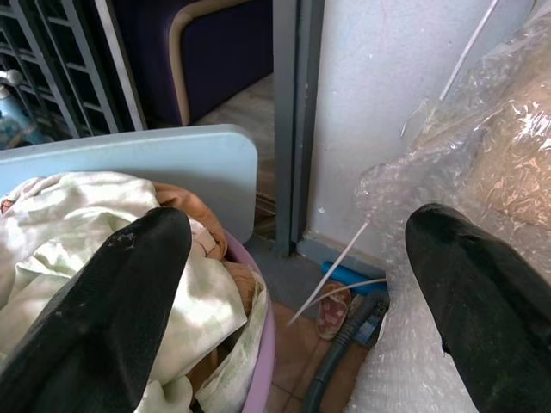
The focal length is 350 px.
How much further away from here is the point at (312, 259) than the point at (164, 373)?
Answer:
805 mm
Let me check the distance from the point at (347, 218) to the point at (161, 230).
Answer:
856 mm
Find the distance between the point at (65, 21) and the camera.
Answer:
1002 mm
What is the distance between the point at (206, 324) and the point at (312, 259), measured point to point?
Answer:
803 mm
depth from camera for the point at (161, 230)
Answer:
88 mm
